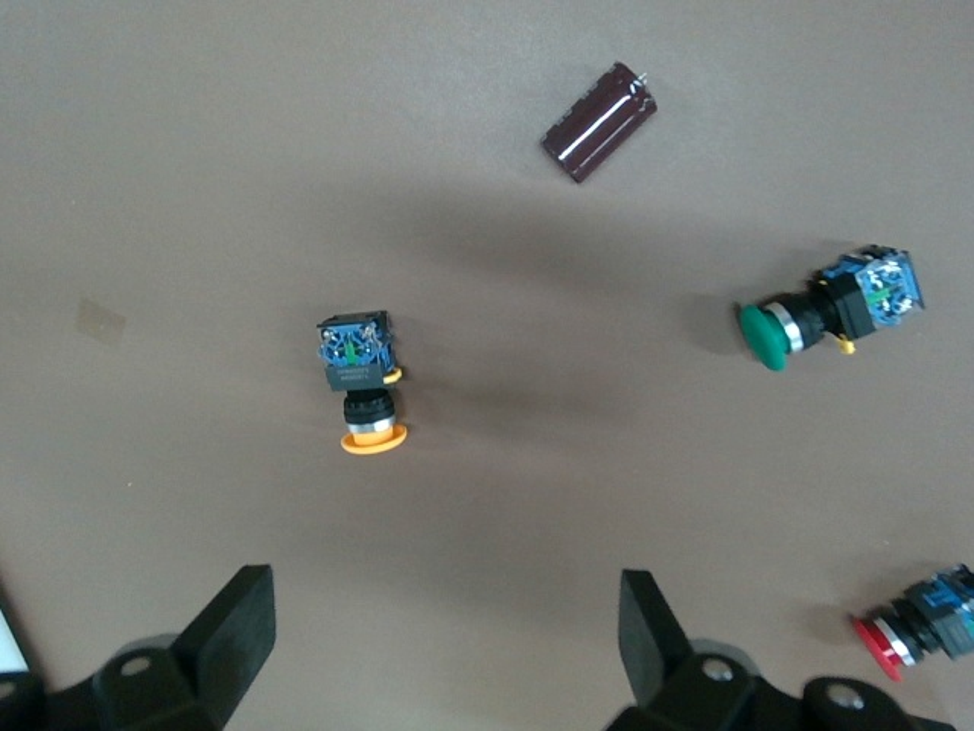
Q1. Point to a yellow button, then give the depth in centimeters. It may not be in the frame, in which case answer N/A.
A1. (362, 389), 33cm

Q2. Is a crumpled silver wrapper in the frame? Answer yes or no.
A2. No.

Q3. Find a red button and give the pixel. It may not be in the frame, in which case answer N/A.
A3. (921, 628)

